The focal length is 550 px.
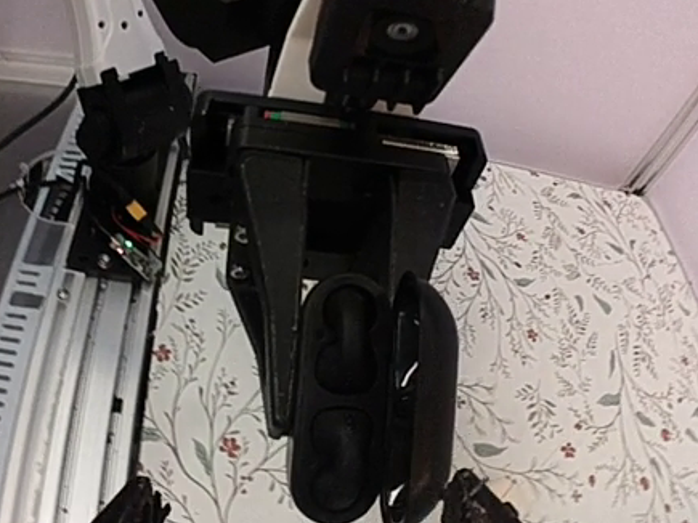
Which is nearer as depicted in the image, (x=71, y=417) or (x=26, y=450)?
(x=26, y=450)

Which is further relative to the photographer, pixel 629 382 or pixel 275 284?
pixel 629 382

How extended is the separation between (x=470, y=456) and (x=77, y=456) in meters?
0.314

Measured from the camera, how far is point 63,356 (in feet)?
1.250

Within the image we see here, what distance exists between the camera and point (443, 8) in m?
0.102

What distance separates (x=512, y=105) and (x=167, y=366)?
22.37 inches

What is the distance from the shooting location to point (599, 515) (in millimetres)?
442

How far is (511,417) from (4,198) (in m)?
0.517

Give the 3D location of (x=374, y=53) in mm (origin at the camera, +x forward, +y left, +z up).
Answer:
(121, -7, 48)

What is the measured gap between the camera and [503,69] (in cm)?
67.1

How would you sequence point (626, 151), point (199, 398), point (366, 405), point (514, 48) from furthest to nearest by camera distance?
point (626, 151) → point (514, 48) → point (199, 398) → point (366, 405)

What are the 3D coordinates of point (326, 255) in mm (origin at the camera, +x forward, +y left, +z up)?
(196, 8, 2)

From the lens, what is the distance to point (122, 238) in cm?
44.0

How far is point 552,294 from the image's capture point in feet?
1.950

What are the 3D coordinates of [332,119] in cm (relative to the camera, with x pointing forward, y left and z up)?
(17.2, 0.5, 4.6)

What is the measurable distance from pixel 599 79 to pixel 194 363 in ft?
2.118

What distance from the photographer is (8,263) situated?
407mm

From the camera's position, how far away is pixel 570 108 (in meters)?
0.732

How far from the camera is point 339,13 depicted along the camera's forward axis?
0.107 meters

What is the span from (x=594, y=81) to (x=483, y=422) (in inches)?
19.98

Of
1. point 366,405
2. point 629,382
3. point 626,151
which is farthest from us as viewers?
point 626,151

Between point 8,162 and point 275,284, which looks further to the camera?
point 8,162

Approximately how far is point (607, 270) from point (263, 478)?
1.646 ft
